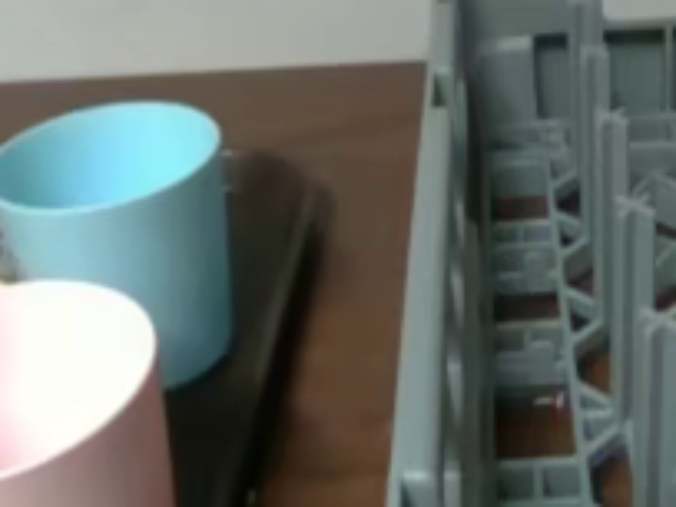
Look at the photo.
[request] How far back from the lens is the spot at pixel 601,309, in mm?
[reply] about 375 mm
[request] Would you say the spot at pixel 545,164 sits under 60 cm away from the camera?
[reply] yes
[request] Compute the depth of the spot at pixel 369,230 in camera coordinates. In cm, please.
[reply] about 47.3 cm
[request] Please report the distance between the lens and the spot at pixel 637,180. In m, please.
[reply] about 0.457 m
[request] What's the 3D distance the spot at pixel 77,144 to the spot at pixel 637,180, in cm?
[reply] about 23.1 cm
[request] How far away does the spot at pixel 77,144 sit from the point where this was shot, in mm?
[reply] about 390 mm
